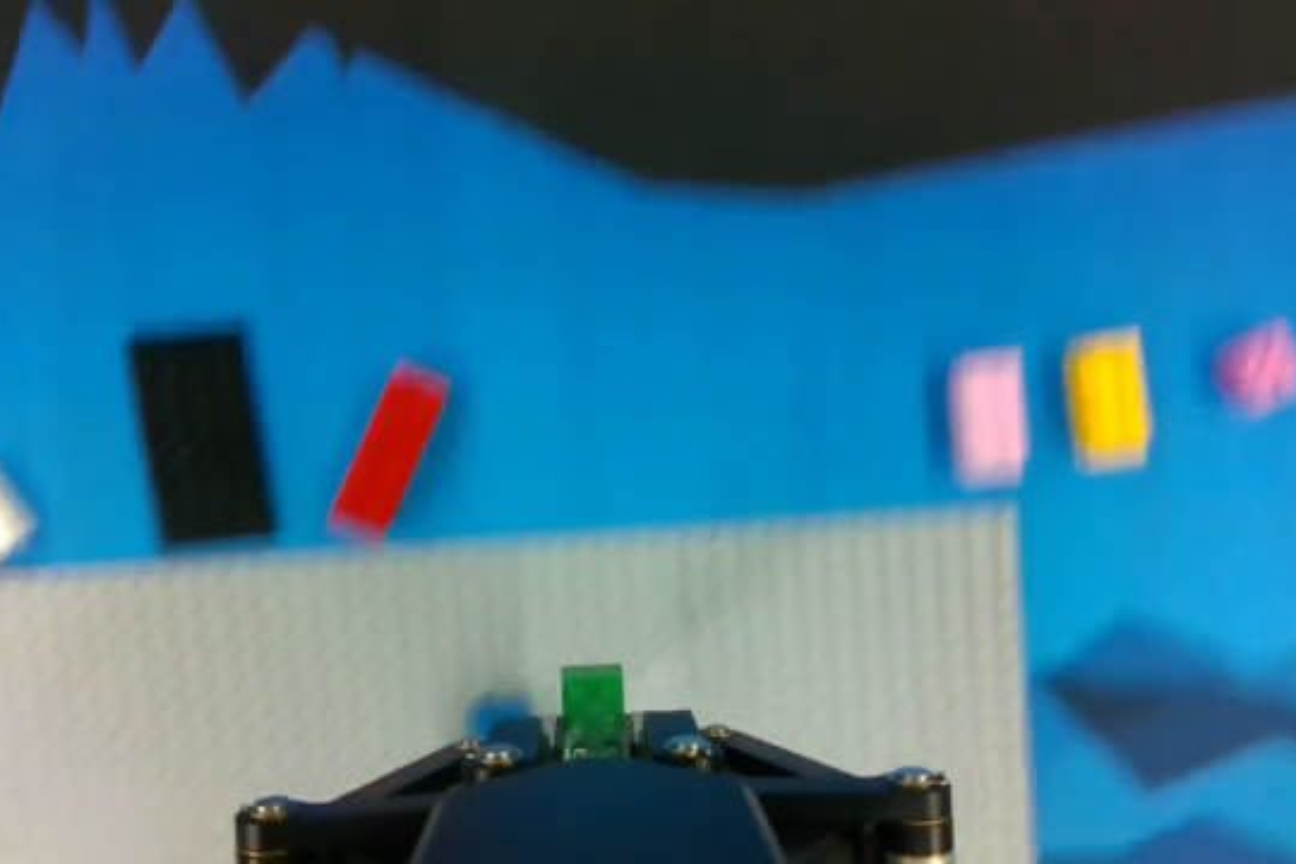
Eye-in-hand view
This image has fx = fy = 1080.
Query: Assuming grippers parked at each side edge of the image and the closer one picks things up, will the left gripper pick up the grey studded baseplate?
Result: yes
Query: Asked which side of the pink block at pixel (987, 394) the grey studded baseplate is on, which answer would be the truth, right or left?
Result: left
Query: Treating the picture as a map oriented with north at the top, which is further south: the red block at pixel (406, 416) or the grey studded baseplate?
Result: the grey studded baseplate
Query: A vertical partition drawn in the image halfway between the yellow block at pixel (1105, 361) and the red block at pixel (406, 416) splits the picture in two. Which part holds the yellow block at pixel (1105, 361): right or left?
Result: right
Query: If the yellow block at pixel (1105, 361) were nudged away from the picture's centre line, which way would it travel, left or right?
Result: right
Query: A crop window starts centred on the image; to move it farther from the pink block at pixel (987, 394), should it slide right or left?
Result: left
